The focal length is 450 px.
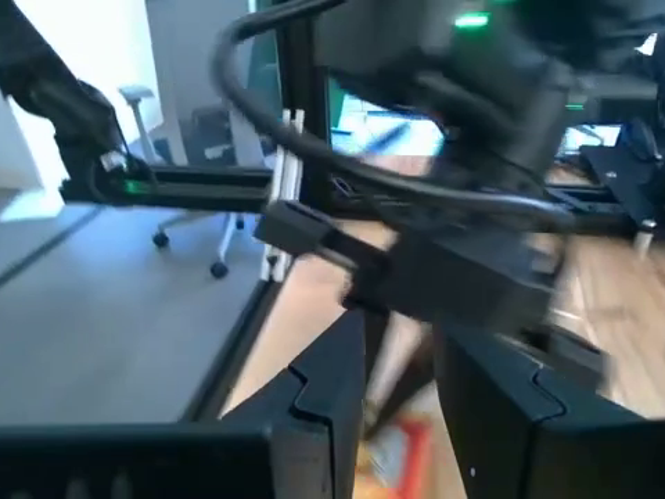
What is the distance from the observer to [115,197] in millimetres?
494

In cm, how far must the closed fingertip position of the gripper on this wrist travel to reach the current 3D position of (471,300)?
6.6

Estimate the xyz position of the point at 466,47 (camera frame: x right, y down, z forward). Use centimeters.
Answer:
(4.9, -7.4, 16.1)

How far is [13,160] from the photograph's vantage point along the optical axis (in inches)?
96.40

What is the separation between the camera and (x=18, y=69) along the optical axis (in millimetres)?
413

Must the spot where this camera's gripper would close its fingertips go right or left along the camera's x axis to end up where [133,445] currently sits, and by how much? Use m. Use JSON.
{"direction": "left", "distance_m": 0.033}

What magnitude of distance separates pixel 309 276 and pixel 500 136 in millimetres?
220

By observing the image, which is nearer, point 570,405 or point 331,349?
point 570,405

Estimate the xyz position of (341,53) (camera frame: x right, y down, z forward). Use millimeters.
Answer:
(4, -77, 178)

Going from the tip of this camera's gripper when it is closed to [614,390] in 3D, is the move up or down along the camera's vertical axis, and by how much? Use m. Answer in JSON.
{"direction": "down", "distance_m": 0.067}

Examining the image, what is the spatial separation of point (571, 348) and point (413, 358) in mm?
76

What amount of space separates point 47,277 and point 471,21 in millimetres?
1933

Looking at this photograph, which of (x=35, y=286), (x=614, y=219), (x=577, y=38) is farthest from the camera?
(x=35, y=286)

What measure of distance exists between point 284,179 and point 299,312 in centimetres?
12.3

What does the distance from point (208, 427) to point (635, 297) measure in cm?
38.6

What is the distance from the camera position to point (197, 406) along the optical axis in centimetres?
27.1

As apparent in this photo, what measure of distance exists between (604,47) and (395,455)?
0.216 m

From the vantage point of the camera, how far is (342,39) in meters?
0.179

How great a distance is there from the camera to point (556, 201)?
43.0cm

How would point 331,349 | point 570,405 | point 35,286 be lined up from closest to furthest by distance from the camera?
point 570,405
point 331,349
point 35,286

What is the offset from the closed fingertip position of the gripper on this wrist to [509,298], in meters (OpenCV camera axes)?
(0.046, -0.001, 0.051)

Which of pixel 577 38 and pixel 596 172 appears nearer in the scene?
pixel 577 38

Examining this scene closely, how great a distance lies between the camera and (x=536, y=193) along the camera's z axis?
0.208 metres

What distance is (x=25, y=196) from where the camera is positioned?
2481 mm

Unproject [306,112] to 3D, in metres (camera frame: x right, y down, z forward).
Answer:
(-0.022, -0.124, 0.411)

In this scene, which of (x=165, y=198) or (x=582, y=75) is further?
(x=165, y=198)

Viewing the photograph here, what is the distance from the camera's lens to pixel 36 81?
417 millimetres
